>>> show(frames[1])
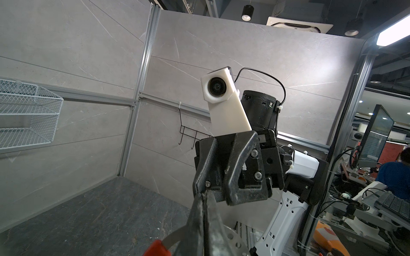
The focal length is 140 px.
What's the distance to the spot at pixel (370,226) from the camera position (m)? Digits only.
0.917
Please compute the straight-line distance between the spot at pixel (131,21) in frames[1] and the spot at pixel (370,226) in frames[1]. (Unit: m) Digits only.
1.786
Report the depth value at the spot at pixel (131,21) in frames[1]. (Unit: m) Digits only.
0.687
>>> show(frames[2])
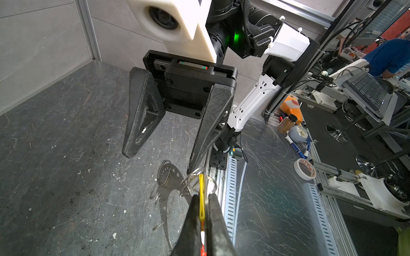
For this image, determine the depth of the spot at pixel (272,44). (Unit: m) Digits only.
0.291
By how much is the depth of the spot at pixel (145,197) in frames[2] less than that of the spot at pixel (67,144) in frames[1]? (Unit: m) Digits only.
0.131
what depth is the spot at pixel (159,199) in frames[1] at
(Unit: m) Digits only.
0.744
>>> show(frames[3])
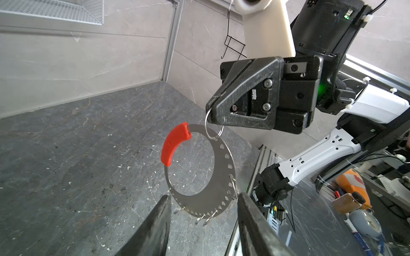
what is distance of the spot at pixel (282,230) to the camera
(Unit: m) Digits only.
0.475
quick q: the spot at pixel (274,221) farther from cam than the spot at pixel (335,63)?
Yes
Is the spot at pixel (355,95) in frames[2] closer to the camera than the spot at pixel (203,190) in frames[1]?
No
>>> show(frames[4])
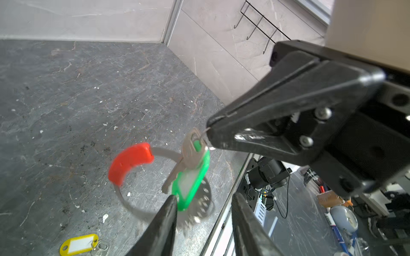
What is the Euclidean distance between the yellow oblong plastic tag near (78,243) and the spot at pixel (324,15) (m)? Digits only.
0.844
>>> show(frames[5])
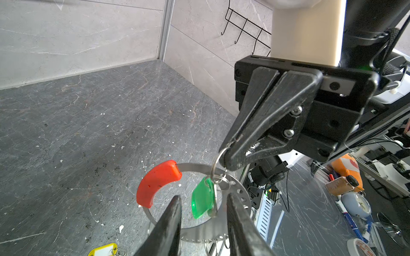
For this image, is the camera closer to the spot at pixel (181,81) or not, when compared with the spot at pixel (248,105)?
No
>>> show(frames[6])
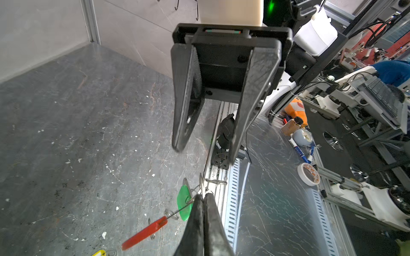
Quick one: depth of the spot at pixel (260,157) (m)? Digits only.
0.623
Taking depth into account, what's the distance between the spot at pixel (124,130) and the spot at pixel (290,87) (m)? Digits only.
0.542
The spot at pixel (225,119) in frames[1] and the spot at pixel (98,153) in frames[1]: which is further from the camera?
spot at pixel (98,153) in frames[1]
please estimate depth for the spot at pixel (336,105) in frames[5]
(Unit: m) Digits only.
0.108
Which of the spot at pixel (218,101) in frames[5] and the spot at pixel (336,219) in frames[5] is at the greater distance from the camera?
spot at pixel (218,101) in frames[5]
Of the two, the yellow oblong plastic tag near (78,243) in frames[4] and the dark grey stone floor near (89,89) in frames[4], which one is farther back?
dark grey stone floor
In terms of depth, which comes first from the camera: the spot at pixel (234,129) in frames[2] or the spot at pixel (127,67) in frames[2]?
spot at pixel (234,129) in frames[2]
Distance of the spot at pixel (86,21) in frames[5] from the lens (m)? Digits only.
0.504
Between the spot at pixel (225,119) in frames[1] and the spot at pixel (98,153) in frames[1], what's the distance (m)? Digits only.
0.784
